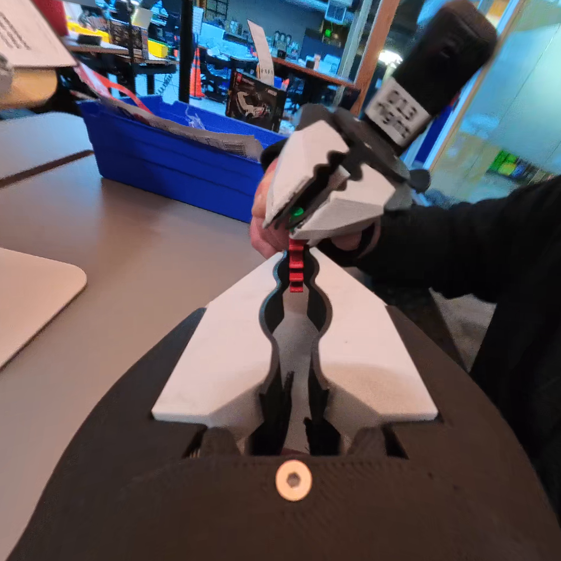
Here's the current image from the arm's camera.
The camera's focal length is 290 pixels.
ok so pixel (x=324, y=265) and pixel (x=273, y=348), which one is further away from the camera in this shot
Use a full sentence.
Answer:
In terms of distance to the camera, between pixel (x=324, y=265) and pixel (x=273, y=348) the larger belongs to pixel (x=324, y=265).
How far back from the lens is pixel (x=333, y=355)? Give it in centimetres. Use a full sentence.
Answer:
Relative to the camera, pixel (x=333, y=355) sits at a depth of 7.7 cm.
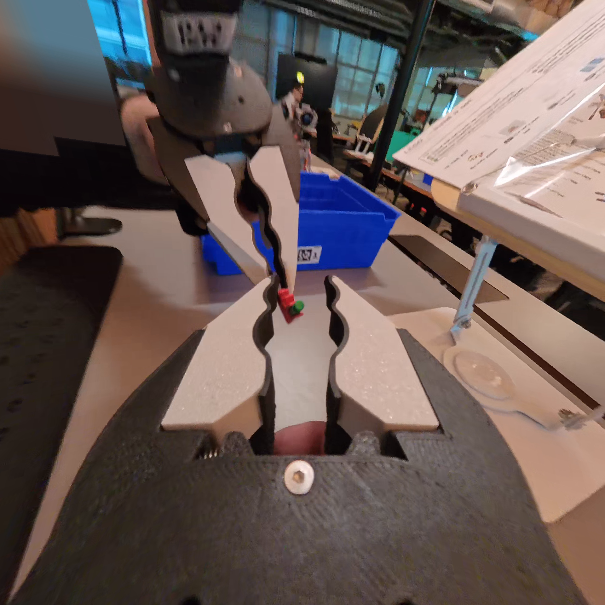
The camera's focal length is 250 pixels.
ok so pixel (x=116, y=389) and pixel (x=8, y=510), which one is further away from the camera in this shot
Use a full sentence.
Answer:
In terms of distance to the camera, between pixel (x=116, y=389) and pixel (x=8, y=510) the larger belongs to pixel (x=116, y=389).
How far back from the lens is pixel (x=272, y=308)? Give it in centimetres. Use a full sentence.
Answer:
Relative to the camera, pixel (x=272, y=308) sits at a depth of 12.0 cm.
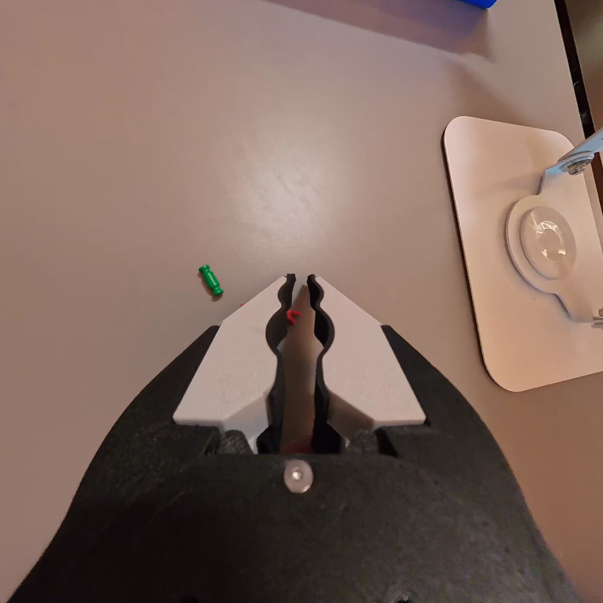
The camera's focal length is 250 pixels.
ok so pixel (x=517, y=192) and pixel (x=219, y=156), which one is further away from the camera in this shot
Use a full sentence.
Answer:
In terms of distance to the camera, between pixel (x=517, y=192) and pixel (x=219, y=156) the larger belongs to pixel (x=517, y=192).
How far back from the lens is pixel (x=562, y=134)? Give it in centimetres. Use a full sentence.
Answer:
Relative to the camera, pixel (x=562, y=134) sits at a depth of 25.5 cm.
